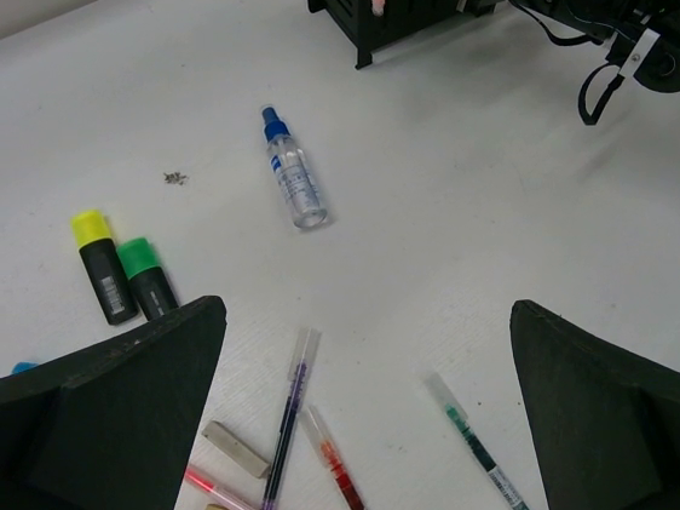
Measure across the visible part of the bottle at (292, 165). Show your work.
Physical span ≈ 3.1 cm
Edge pixels: (274, 173), (306, 160)
Span in pixels = √((306 - 274)² + (173 - 160)²) = 35 px
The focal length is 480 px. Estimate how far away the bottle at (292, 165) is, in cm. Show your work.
Distance = focal length · physical span / span in pixels = 480 · 3.1 / 35 = 42.5 cm
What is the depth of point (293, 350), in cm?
38.8
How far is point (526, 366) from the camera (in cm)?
13.2
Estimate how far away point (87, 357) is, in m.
0.093
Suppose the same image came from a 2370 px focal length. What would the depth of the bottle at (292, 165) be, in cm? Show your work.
Distance = focal length · physical span / span in pixels = 2370 · 3.1 / 35 = 209.9 cm
